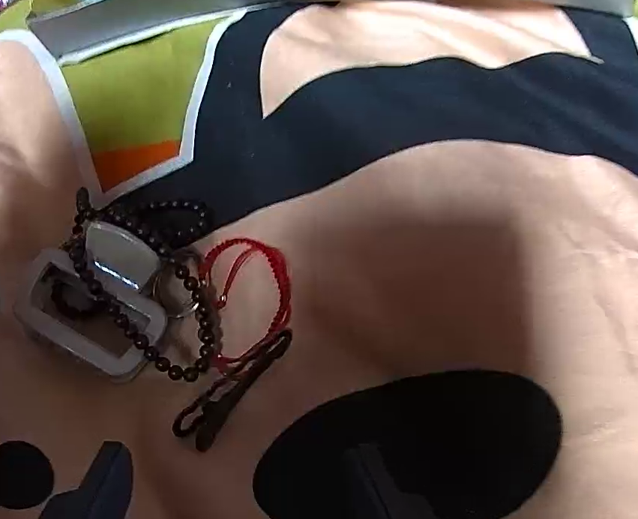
The camera is separated from the spot at x=130, y=139 by 22.5 centimetres.
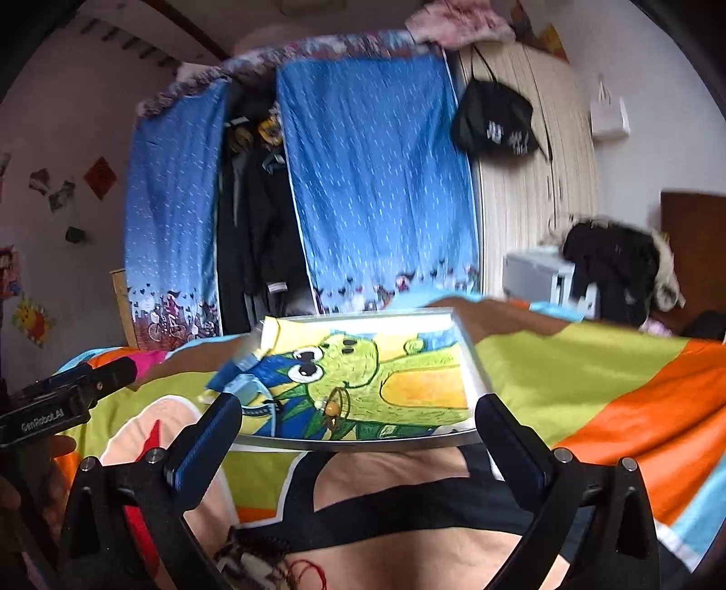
The camera is separated from the spot at x=428, y=162 by 85.9 centimetres.
